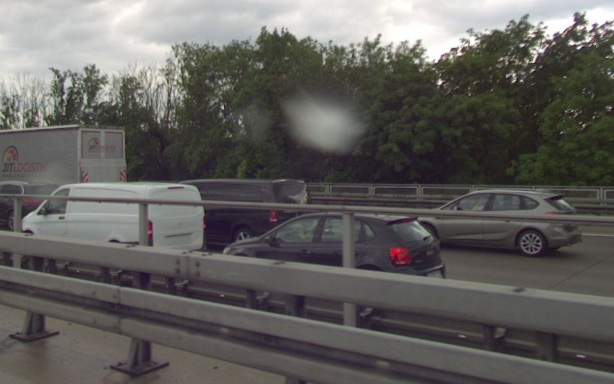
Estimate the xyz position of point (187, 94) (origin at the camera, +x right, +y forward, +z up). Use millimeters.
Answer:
(-12985, 68864, 10380)

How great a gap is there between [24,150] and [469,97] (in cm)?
2269

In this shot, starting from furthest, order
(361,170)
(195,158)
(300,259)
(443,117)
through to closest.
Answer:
(195,158)
(361,170)
(443,117)
(300,259)

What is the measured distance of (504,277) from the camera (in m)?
13.0

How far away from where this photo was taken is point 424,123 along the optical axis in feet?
109

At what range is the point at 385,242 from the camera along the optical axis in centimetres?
974

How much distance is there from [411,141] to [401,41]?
1068 cm

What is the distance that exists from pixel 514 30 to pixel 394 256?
110 feet

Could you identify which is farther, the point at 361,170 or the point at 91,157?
the point at 361,170

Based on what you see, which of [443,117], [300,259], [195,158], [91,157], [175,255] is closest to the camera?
[300,259]

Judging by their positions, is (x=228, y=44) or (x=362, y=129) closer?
(x=362, y=129)

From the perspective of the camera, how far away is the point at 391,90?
39.7 m

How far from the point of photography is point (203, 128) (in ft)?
228

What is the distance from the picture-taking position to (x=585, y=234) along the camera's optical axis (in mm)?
15796

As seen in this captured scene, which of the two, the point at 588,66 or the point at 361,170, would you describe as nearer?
the point at 588,66

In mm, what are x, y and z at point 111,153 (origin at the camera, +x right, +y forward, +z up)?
(-8284, 26469, 1574)

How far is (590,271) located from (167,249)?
27.8 ft

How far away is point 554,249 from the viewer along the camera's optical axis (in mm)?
16041

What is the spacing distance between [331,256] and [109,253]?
214 inches

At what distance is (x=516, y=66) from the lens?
125 ft

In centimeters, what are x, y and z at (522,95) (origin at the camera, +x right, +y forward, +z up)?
(1200, 3825, 534)

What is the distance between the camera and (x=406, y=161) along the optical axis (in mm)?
35261

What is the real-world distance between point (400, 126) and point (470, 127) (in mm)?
3404
